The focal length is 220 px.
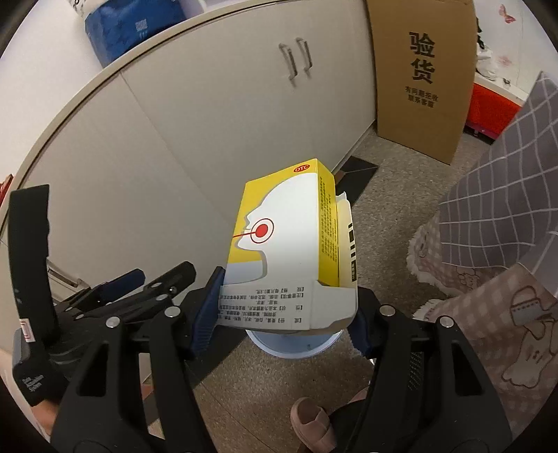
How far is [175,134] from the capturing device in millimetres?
342

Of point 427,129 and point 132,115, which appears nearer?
point 132,115

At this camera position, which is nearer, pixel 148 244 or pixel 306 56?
pixel 148 244

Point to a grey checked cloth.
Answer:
[502,188]

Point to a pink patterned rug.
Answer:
(488, 313)

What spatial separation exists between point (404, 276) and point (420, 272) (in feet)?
0.64

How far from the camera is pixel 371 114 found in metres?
0.92

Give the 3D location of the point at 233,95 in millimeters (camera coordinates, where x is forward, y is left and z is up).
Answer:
(388, 98, 247)

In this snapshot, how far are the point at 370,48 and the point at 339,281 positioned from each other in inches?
38.91

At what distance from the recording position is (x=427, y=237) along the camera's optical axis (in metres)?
0.41

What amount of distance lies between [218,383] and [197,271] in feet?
1.45

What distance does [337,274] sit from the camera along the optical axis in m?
0.09

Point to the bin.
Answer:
(296, 343)

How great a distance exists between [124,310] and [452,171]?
116.6 centimetres

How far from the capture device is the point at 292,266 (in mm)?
88

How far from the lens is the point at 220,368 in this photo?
23.55 inches

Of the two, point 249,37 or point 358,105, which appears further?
point 358,105

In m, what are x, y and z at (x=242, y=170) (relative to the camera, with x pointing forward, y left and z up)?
(0.512, 0.092, 0.109)

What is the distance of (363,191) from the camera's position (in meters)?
0.85

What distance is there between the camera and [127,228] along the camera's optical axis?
34.3cm
